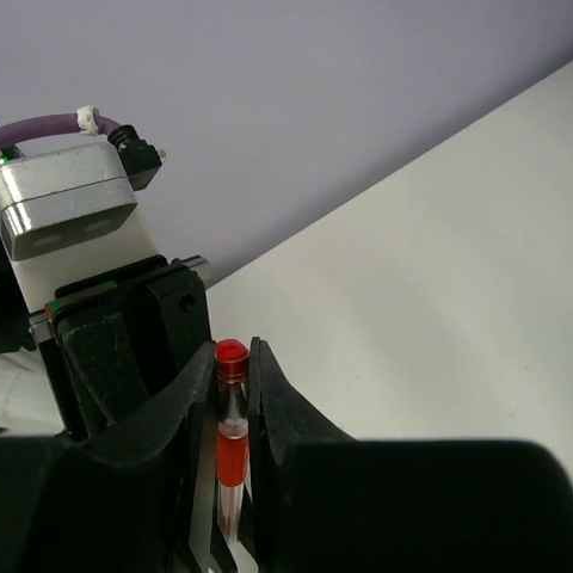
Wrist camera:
Aligning the TCP with the grey box at column 53, row 202 requires a shift to the left.
Measured from the fingertips, the small red cap at column 230, row 351 is 1.8 cm away.
Counting only the direction the gripper points, the grey box at column 53, row 202 is ahead of the jaw tips by 3.4 cm.
